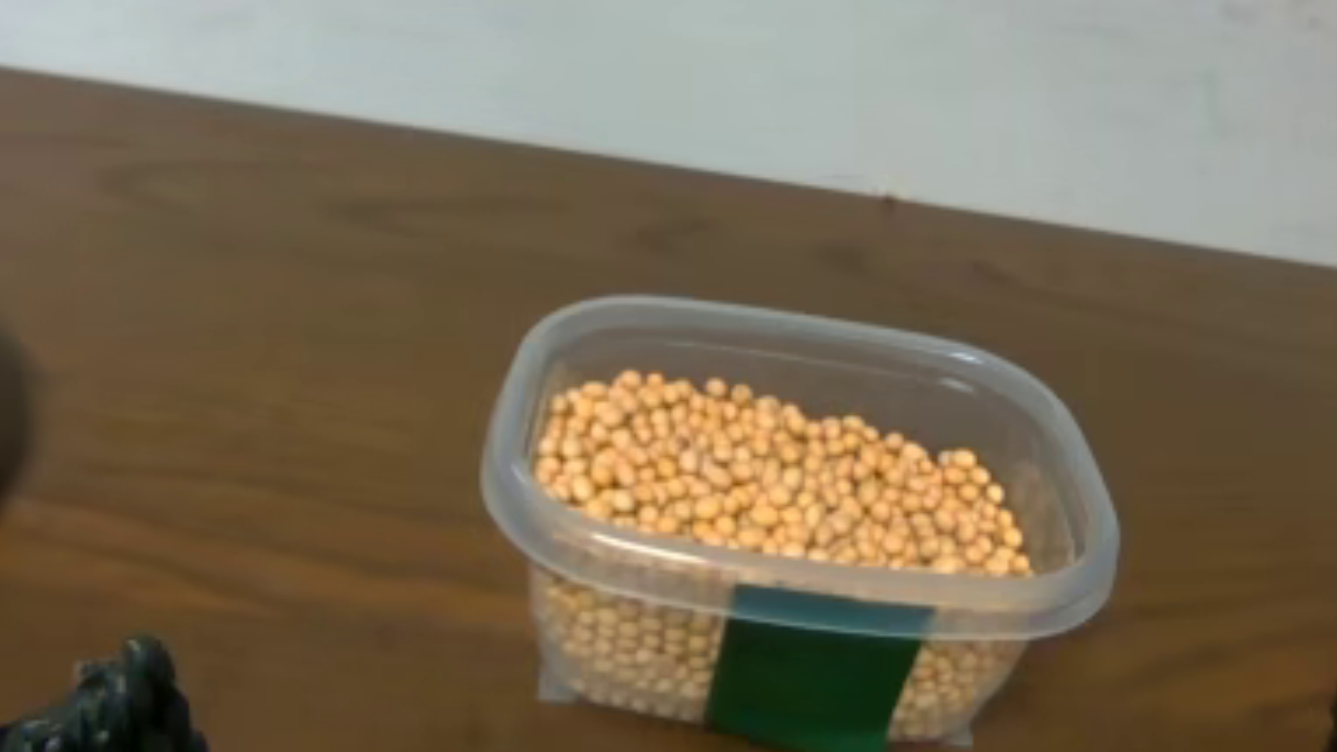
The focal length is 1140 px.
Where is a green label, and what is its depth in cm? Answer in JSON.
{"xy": [806, 683], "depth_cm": 27.5}
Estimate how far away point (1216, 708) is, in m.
0.332
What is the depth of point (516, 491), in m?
0.260
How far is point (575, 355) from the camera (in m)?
0.318
